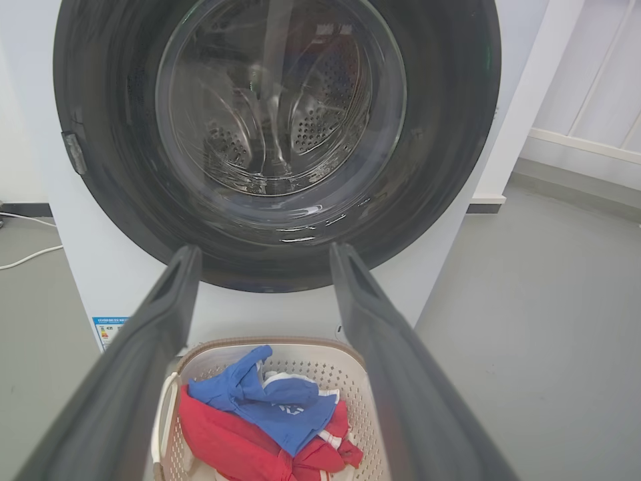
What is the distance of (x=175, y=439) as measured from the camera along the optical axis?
42.2 centimetres

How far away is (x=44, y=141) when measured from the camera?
344 millimetres

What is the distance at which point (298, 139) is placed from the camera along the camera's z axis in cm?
46.4

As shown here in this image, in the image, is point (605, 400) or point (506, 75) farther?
point (605, 400)

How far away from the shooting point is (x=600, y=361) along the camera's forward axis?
80.0 centimetres

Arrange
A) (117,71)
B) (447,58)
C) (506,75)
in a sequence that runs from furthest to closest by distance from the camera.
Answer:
(506,75)
(447,58)
(117,71)

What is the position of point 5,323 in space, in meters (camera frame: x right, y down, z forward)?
(-0.692, 0.186, 0.631)

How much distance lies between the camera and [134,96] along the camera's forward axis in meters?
0.34

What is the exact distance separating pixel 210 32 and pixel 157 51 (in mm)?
63

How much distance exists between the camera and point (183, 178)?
423mm

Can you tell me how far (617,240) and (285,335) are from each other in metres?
1.35

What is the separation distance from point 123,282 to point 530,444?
0.75 m

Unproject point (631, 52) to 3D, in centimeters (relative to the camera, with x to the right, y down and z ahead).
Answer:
(124.4, -75.2, 135.8)

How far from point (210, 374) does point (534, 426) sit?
0.60m

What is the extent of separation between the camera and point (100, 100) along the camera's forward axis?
319 mm

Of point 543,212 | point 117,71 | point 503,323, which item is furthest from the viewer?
point 543,212

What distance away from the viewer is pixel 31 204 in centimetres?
93.5

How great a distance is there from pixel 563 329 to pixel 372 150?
0.76m

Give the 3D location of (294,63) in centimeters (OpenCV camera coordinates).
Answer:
(-3.3, -21.9, 39.8)

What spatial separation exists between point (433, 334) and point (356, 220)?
464mm

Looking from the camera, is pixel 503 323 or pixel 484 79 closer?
pixel 484 79

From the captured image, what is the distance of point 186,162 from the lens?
1.380 ft
